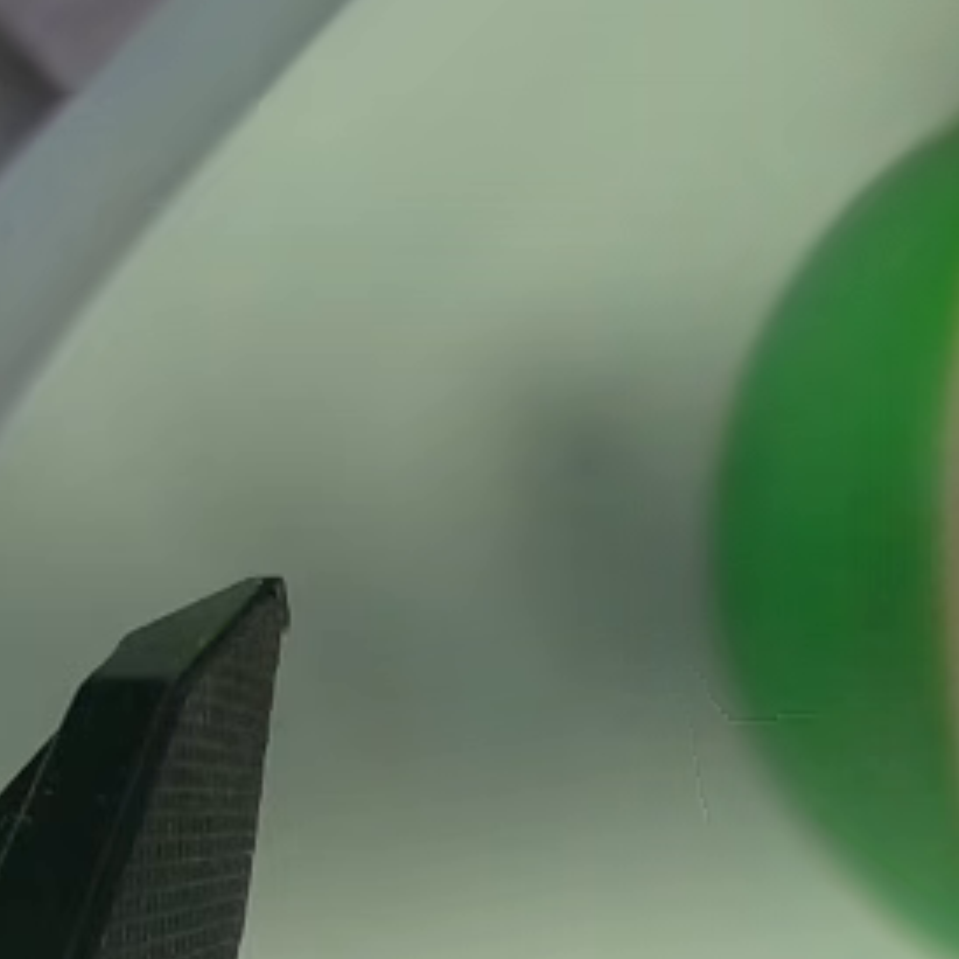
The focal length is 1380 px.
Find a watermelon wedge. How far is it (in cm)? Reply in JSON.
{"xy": [918, 526], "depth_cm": 19.2}
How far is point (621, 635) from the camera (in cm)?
20.1
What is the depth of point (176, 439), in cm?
18.9
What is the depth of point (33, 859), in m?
0.085
